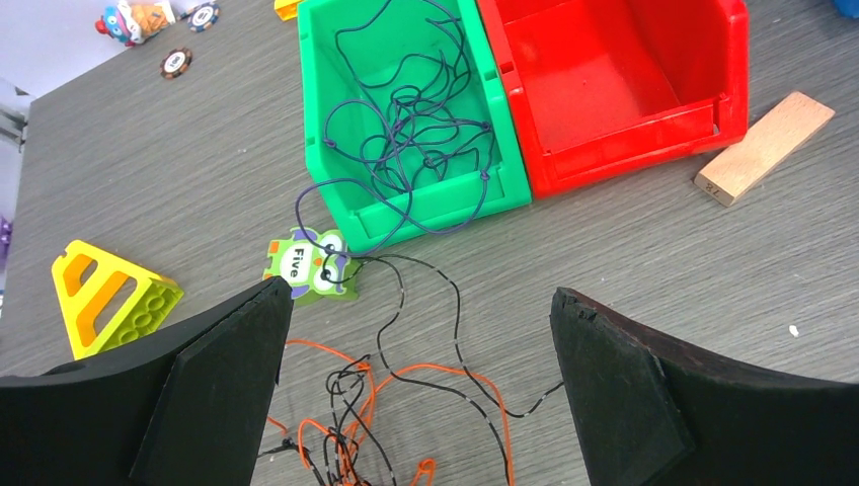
Operator: Would a rule saying the gripper must be to the right of the green toy at x=296, y=257, in the camera's view, be satisfied? Return JSON.
Robot: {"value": "yes"}
Operator: If the centre marker had to be moved to sit on the green toy at x=296, y=257, should the marker go right or left? Return JSON.
Robot: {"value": "left"}
